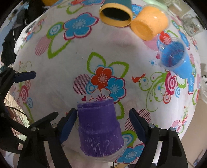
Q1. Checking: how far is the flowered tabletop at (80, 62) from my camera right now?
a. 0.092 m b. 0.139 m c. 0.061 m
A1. b

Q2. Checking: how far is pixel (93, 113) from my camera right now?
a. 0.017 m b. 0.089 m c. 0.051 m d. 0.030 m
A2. b

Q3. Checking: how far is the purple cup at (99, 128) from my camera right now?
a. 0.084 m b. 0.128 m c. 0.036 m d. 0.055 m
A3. a

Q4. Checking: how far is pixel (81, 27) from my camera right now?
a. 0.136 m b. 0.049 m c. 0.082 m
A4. a

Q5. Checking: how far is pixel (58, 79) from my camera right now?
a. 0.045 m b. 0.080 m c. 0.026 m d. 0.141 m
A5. d

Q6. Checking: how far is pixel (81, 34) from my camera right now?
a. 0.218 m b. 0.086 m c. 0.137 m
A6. c

